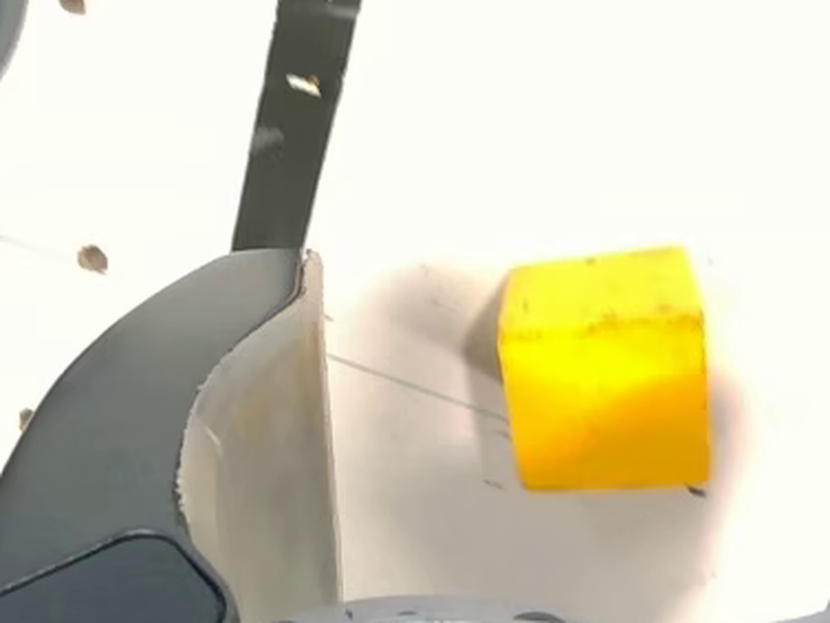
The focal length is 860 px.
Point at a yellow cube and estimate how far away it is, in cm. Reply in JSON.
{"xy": [604, 366], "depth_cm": 17.4}
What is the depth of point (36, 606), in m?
0.070
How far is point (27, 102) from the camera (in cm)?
23.0
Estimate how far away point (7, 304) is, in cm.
26.1
